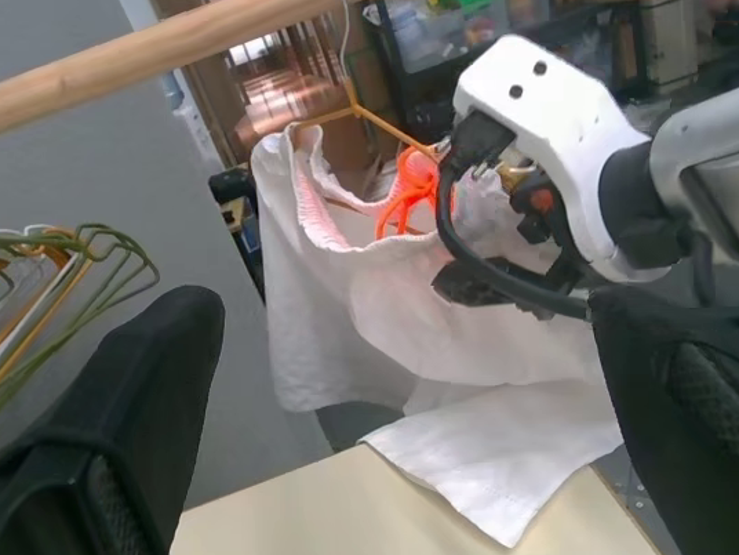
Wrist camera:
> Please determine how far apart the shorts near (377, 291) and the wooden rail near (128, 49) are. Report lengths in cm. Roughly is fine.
20 cm
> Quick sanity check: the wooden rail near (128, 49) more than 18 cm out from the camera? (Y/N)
Y
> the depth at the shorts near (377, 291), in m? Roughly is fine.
0.37 m
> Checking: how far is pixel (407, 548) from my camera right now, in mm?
334 mm
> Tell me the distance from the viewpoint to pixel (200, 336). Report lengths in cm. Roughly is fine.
9 cm
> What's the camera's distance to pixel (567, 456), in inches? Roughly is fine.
14 in
